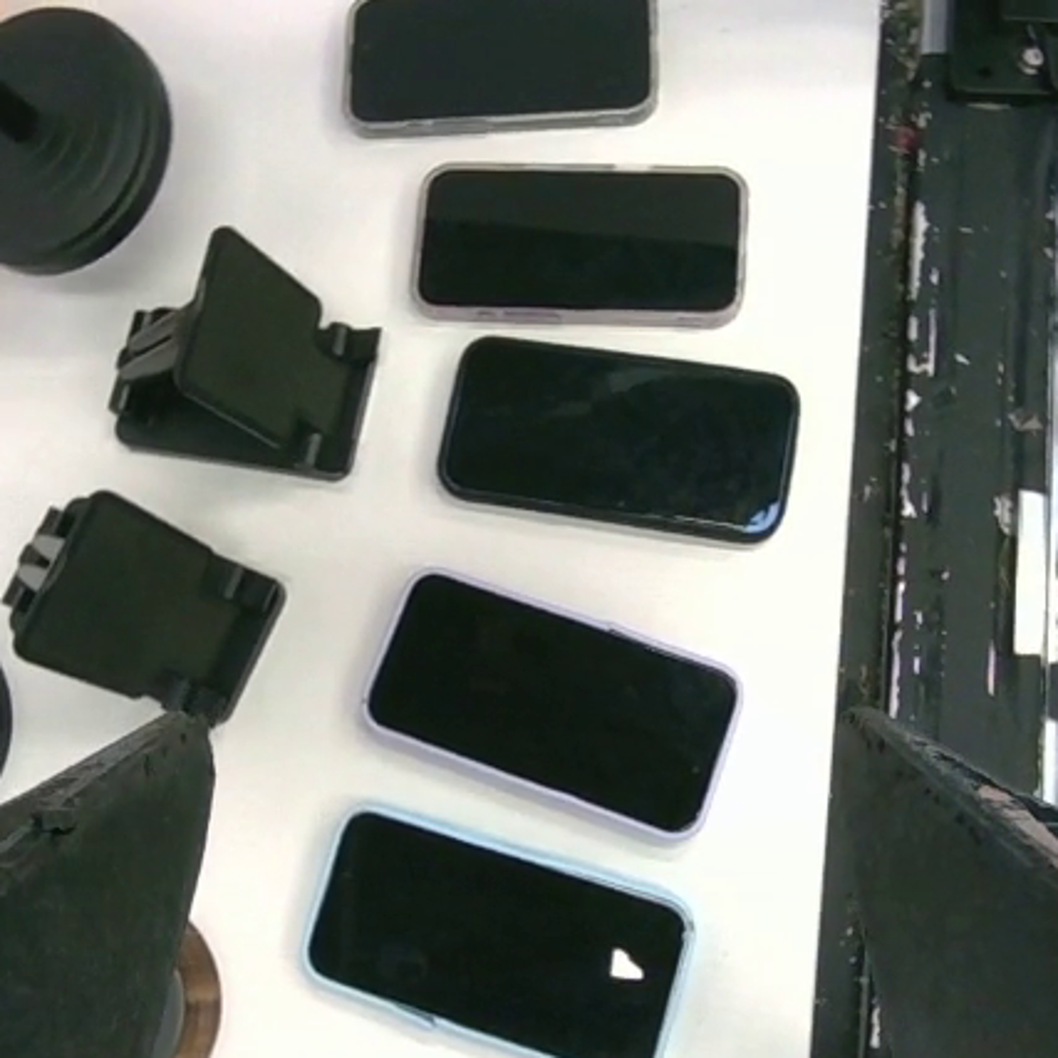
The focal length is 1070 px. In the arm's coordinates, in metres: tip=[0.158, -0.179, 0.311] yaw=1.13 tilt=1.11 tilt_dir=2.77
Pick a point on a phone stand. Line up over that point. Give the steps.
Phone stand: pixel (241, 382)
Where the gripper would land: (635, 801)
Offset right in the picture ≈ -0.145 m
Offset up in the picture ≈ 0.163 m
Picture right, in the arm's axes = (cos(yaw), sin(yaw)) = (cos(1.13), sin(1.13)) = (0.427, 0.904)
Picture up, in the arm's axes = (-sin(yaw), cos(yaw)) = (-0.904, 0.427)
Move = offset right × picture right + offset up × picture up = -0.145 × (0.427, 0.904) + 0.163 × (-0.904, 0.427) = (-0.209, -0.061) m
Goal = tip + move = (0.158, -0.179) + (-0.209, -0.061) = (-0.051, -0.240) m
Length of the move = √((-0.209)² + (-0.061)²) = 0.218 m
Lined up before moving (within 0.02 m)? 0.218 ≥ 0.02, so no
